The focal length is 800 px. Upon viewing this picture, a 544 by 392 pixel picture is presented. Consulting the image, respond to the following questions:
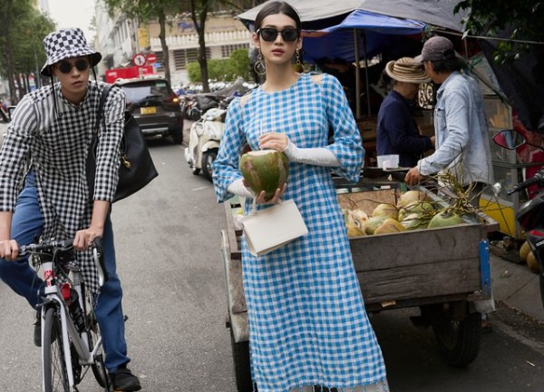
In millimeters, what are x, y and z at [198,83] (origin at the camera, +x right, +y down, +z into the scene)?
(-4604, -7034, 49812)

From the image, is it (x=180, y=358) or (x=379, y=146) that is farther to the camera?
(x=379, y=146)

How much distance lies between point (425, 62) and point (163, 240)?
479 cm

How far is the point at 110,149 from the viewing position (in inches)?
163

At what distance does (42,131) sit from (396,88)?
3299 millimetres

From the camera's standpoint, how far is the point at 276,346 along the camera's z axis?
3.39 metres

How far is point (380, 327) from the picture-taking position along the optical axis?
570 centimetres

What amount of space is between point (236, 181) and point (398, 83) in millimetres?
3380

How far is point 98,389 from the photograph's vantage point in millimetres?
4910

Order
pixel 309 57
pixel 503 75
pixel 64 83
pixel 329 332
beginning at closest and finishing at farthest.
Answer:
pixel 329 332
pixel 64 83
pixel 503 75
pixel 309 57

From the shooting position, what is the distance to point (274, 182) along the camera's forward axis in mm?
3213

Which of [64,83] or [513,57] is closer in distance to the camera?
[64,83]

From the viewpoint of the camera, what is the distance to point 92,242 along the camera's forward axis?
3.83 metres

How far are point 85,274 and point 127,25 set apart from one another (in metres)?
78.4

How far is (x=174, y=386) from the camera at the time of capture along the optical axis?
4.92 m

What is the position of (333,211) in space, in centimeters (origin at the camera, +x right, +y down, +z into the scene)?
(26, 7, 343)

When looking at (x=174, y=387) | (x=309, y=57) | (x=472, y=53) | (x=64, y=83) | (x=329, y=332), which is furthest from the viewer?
(x=309, y=57)

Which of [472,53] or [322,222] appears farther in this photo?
[472,53]

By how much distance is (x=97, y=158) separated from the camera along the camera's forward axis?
13.6ft

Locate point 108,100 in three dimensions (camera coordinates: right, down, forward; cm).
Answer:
(-86, -50, 421)

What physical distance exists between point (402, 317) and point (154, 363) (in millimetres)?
1839

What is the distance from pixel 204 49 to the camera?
88.7 feet

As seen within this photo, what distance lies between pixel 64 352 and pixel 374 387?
149 cm
